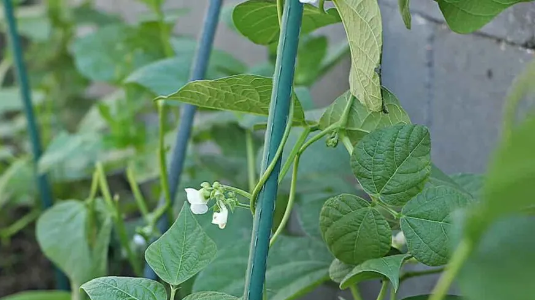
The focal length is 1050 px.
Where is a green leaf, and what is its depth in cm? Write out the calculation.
Location: (233, 95)
Edges: (158, 98), (299, 100)
Span in pixels = √((299 − 158)² + (100 − 98)²) = 141 px
Real span ≈ 10.1 cm
Distance from the camera = focal length × real span / span in pixels = 1050 × 10.1 / 141 = 75.2 cm
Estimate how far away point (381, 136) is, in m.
0.732
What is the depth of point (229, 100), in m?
0.762
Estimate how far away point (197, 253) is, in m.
0.725
